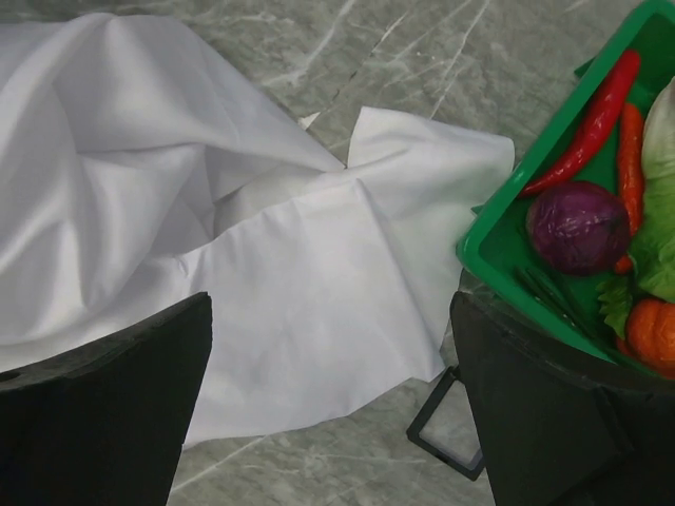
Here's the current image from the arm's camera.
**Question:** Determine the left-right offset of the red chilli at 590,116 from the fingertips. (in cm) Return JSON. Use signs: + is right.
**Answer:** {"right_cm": 20.1}

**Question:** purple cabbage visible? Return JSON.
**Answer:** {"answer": true}

